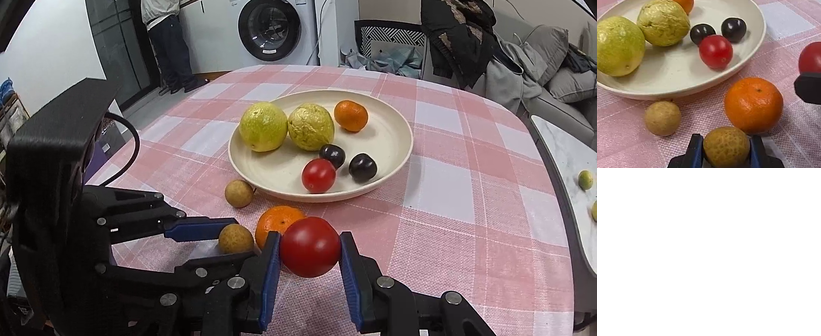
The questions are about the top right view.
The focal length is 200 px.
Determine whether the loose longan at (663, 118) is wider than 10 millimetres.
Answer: yes
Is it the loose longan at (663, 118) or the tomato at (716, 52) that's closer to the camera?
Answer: the loose longan
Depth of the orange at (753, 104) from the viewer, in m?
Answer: 0.123 metres
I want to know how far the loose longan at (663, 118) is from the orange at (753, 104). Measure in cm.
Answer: 5.8 centimetres
